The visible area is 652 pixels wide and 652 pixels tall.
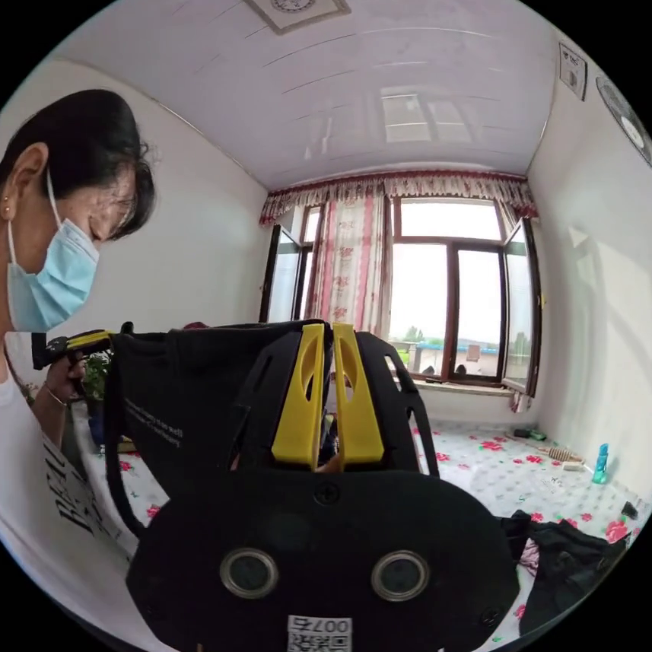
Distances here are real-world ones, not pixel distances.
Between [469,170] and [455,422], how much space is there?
3.031 metres

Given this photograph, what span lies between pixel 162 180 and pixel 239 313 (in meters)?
1.900

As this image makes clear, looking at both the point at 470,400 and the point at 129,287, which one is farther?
the point at 470,400

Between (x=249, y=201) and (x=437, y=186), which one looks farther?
(x=249, y=201)

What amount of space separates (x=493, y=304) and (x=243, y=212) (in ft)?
10.991

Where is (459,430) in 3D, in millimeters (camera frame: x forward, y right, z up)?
(2041, 1578, -1218)

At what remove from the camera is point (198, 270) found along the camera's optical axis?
2123 millimetres

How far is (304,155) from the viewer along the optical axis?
2.214m

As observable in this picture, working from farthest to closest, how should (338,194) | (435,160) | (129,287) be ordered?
(338,194) → (435,160) → (129,287)

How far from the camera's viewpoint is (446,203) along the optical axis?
2.161m

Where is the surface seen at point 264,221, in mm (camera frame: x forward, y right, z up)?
(2892, -914, 1572)

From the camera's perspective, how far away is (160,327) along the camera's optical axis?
1.785 m

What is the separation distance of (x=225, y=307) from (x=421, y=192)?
2.841m

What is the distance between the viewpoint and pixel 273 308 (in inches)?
106.68

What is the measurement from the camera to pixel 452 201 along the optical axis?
6.946ft

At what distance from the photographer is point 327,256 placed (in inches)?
105.12

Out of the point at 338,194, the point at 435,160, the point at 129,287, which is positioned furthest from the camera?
the point at 338,194

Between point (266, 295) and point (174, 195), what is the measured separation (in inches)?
63.03

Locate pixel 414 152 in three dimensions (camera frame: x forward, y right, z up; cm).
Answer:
(189.6, 105.0, 202.6)

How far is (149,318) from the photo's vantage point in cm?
167.4

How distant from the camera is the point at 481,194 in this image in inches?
72.91

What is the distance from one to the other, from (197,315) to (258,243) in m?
1.392

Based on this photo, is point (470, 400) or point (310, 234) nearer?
point (470, 400)
